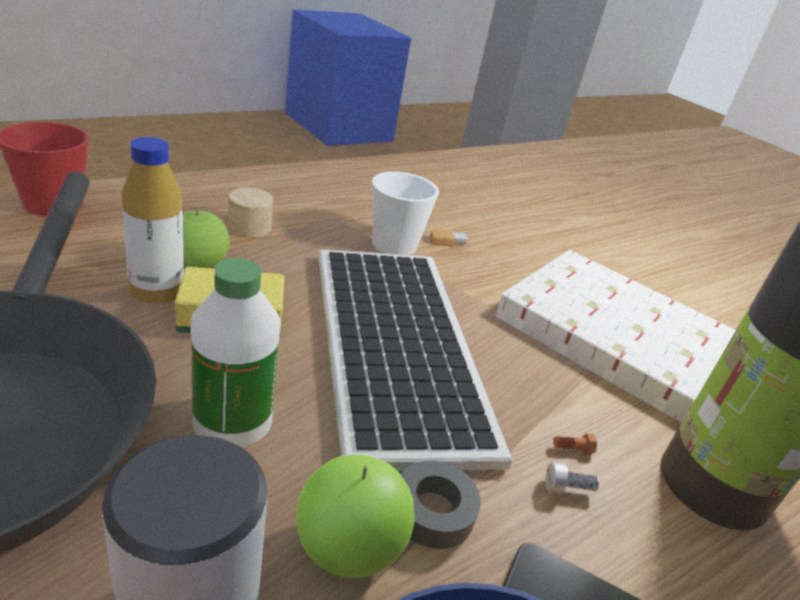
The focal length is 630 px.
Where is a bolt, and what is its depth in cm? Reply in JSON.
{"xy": [565, 479], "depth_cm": 46.6}
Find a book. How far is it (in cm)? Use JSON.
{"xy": [618, 330], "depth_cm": 63.2}
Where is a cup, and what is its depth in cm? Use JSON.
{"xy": [42, 167], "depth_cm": 63.8}
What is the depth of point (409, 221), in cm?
70.5
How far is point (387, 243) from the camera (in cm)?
72.7
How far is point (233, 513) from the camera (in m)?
0.29
